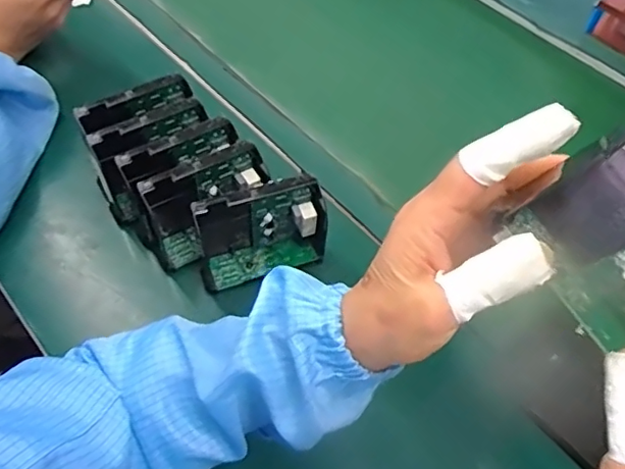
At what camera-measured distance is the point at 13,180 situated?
1.784 ft

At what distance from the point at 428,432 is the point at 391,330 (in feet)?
0.648

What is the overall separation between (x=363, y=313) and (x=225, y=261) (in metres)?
0.260

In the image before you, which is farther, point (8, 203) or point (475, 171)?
point (8, 203)

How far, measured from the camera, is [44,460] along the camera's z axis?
0.273 m

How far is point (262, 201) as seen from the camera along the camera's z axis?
47.9 centimetres

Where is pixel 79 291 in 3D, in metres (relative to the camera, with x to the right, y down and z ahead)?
(-0.210, 0.051, 0.510)

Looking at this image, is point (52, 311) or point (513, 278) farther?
point (52, 311)

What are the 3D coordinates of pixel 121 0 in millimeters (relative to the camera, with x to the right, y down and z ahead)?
(-262, -322, 781)

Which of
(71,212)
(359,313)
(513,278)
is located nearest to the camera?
(513,278)

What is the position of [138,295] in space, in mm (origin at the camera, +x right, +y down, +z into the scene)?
(-161, 56, 524)

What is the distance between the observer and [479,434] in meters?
0.428

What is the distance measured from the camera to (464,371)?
0.436m

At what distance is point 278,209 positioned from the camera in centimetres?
49.6

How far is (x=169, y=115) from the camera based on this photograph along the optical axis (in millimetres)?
523

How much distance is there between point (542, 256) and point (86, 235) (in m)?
0.431

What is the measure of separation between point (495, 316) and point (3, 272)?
0.432m

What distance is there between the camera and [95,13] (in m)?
0.771

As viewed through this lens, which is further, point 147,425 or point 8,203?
point 8,203

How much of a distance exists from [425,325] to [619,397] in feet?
0.298

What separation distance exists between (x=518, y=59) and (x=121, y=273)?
1.144 metres

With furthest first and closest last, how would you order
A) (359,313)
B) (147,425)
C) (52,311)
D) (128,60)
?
1. (128,60)
2. (52,311)
3. (147,425)
4. (359,313)

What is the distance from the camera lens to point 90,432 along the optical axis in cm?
30.8
